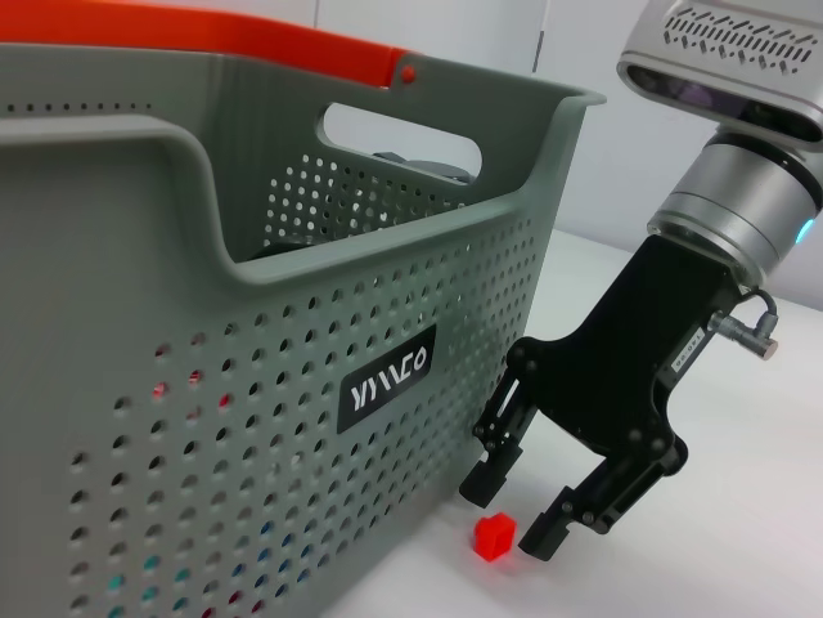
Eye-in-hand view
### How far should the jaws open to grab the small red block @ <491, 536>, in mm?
It's about 18 mm across.

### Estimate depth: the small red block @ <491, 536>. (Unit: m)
The depth is 0.347 m.

